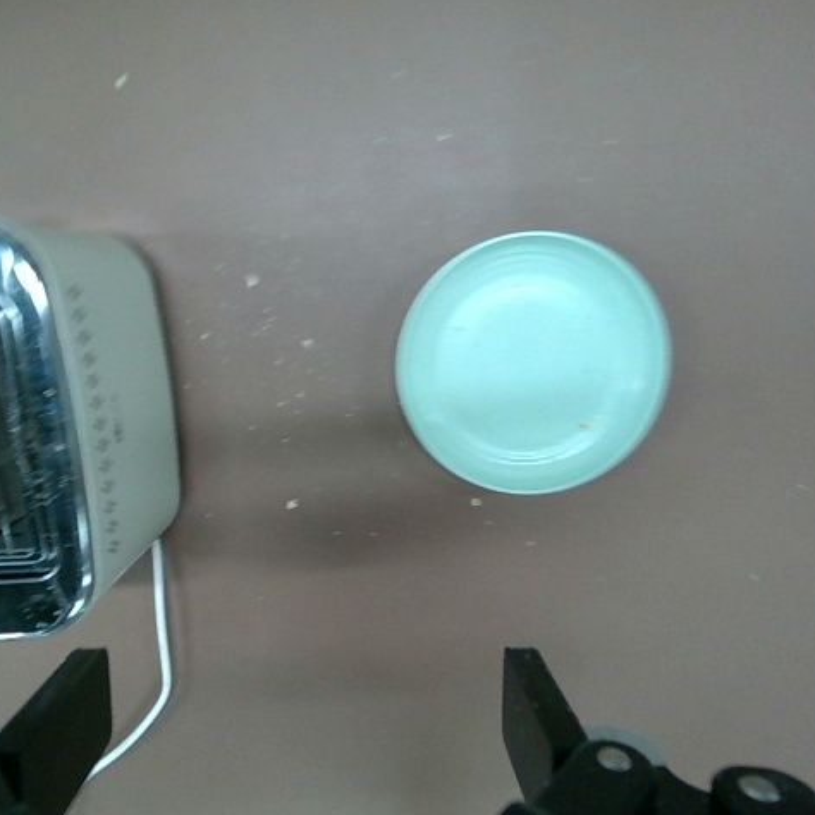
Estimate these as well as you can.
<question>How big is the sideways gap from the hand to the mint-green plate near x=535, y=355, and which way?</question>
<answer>right by 15.3 cm</answer>
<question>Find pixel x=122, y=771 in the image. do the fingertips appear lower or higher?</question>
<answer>higher</answer>
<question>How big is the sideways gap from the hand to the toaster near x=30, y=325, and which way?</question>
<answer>left by 16.4 cm</answer>
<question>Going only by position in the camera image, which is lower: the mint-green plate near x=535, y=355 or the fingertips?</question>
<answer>the fingertips</answer>
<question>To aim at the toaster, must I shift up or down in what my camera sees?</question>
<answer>up</answer>
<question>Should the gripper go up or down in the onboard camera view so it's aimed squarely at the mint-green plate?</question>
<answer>up</answer>
